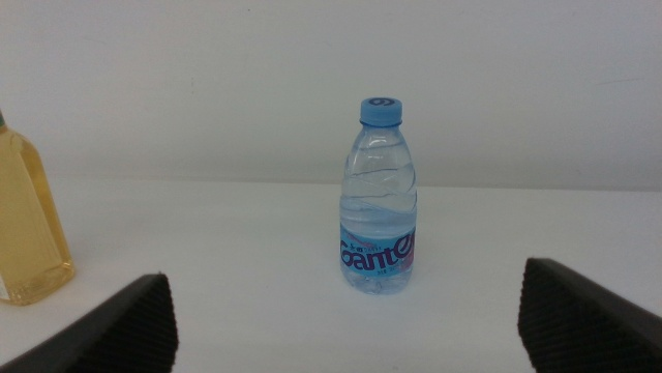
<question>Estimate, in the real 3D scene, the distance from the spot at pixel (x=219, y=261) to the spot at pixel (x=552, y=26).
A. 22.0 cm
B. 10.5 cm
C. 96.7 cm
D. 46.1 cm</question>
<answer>D</answer>
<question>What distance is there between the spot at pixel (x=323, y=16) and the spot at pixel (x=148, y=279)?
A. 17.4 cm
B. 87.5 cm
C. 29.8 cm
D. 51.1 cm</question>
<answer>D</answer>
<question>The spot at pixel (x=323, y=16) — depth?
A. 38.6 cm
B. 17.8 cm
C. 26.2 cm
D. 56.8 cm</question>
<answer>D</answer>
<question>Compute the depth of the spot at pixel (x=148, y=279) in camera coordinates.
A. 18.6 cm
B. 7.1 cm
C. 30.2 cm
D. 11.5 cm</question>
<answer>D</answer>
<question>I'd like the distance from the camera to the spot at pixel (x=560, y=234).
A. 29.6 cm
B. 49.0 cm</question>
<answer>B</answer>
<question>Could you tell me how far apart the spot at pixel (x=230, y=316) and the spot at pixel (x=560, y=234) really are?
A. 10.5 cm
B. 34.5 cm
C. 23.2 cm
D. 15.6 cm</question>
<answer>B</answer>
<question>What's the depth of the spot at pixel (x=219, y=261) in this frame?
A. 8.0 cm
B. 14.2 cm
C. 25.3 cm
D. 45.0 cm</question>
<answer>D</answer>
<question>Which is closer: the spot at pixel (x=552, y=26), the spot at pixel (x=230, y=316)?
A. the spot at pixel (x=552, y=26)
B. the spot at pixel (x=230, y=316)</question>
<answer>B</answer>
